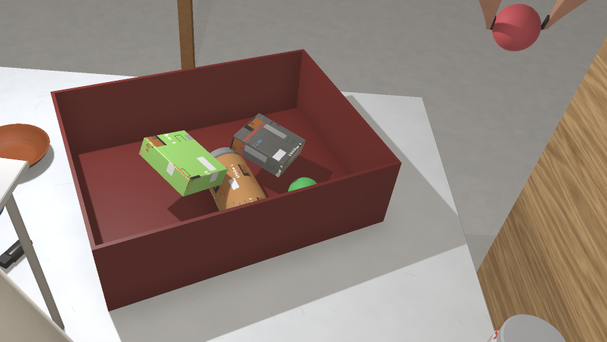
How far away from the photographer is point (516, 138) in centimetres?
228.7

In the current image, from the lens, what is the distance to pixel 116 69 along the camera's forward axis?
2.35 meters

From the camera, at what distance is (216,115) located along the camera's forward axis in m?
0.91

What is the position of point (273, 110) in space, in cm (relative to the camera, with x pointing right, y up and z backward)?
(-5.4, 10.9, -96.0)

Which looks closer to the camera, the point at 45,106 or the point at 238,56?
the point at 45,106

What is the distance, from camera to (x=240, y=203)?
70.8cm

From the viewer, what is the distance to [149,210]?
0.77 m

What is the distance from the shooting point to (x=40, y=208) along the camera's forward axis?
751 millimetres

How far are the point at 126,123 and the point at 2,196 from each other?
0.42m

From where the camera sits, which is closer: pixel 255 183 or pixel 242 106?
pixel 255 183

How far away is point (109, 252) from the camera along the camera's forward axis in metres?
0.58

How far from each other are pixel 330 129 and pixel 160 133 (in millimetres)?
279

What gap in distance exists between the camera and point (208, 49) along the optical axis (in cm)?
253.8

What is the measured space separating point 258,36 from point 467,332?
2.23 meters

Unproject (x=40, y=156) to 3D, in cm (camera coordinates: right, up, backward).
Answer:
(-38.8, 2.2, -78.9)

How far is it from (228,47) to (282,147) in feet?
6.25

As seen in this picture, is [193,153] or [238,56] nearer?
[193,153]
